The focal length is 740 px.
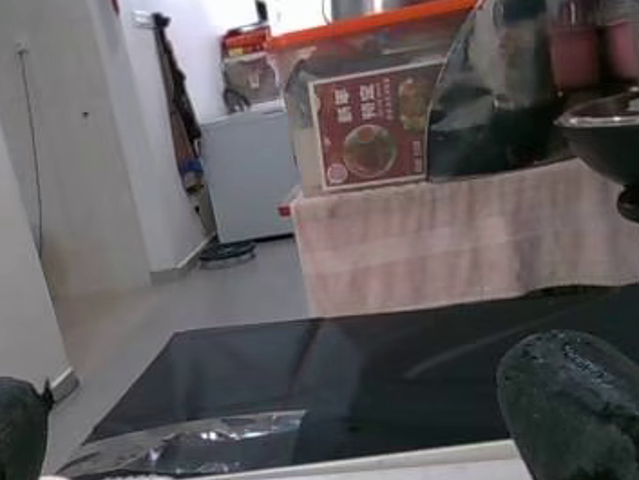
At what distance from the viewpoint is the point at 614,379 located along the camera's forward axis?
0.273 feet

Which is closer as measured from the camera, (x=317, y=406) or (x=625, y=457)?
(x=625, y=457)

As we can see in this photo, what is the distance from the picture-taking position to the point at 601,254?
1096 mm

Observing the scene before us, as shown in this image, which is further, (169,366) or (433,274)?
(433,274)

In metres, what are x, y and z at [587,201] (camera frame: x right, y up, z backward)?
(0.370, 0.048, -1.077)

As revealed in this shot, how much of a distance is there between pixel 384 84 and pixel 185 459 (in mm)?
820

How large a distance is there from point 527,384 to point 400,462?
0.724 feet

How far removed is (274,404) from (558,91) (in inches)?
33.00

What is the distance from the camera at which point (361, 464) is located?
0.989ft

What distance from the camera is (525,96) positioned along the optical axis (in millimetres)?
1098

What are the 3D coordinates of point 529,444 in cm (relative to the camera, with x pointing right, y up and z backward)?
(2.6, -2.6, -9.4)

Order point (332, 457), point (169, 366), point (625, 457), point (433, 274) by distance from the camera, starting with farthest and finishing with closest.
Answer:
point (433, 274) → point (169, 366) → point (332, 457) → point (625, 457)

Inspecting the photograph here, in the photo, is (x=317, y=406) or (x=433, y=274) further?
(x=433, y=274)

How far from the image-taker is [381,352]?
48.9 cm

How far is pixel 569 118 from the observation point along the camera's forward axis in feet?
3.079

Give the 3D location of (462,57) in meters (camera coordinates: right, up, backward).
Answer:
(0.197, 0.249, -1.074)

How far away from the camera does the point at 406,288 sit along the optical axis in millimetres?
1159

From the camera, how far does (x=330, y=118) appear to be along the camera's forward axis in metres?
1.135

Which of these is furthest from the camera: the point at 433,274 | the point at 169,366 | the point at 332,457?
the point at 433,274

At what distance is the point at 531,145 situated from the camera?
1099 millimetres

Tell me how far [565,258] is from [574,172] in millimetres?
124

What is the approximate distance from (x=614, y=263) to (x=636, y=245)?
3.7 centimetres

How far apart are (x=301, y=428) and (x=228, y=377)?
11.0cm
